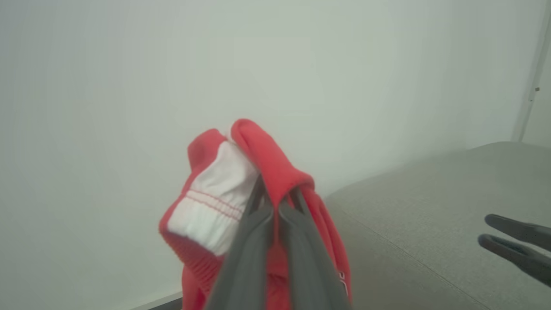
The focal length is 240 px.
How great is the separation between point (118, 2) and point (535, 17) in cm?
167.0

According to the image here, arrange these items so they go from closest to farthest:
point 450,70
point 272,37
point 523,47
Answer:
1. point 272,37
2. point 450,70
3. point 523,47

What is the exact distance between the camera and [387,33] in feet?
2.323

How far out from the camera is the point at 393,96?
81.2cm

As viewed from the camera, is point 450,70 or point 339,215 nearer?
point 339,215

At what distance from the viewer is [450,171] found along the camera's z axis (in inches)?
25.92

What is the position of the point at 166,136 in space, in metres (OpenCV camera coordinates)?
(-0.248, -0.042, 0.547)

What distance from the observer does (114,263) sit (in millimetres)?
585

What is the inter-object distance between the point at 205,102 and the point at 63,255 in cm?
48.3

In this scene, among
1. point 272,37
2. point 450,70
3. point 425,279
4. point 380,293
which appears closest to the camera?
point 425,279

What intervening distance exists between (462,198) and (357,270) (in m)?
0.292

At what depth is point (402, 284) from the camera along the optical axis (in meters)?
0.411

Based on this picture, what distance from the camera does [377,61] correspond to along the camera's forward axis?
28.72 inches

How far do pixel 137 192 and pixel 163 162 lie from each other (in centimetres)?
9.4

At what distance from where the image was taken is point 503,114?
120.3 cm

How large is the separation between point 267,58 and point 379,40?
1.219ft

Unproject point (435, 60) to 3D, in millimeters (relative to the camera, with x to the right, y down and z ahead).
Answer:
(582, -342, 831)

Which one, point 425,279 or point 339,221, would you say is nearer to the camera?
point 425,279

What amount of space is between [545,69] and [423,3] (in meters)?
0.811

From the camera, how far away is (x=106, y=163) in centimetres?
50.9

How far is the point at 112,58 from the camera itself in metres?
0.456

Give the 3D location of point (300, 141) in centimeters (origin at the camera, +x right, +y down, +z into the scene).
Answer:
(7.9, -4.0, 71.3)

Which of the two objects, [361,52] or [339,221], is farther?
[361,52]
